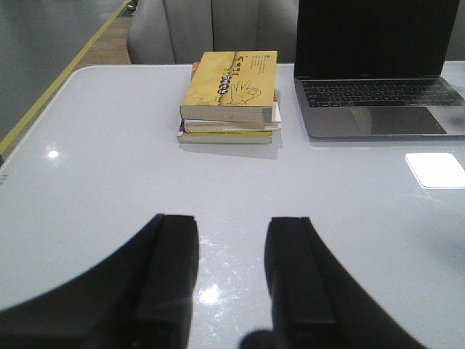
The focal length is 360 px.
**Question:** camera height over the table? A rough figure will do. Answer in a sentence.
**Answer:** It's 35 cm up.

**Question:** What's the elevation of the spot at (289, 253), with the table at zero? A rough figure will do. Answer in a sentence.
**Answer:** It's 27 cm up.

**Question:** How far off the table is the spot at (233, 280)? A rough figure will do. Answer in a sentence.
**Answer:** Its height is 0 cm.

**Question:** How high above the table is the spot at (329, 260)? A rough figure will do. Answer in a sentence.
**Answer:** It's 27 cm up.

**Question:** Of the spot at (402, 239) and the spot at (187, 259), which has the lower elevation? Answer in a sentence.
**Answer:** The spot at (402, 239) is lower.

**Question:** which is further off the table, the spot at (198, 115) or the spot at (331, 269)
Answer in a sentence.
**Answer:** The spot at (331, 269) is higher.

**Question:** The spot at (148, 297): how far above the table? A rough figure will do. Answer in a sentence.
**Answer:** Its height is 27 cm.

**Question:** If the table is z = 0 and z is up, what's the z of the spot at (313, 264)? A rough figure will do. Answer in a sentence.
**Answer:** Its height is 27 cm.

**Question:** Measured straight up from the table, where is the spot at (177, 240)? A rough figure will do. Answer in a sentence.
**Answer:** It's 27 cm up.

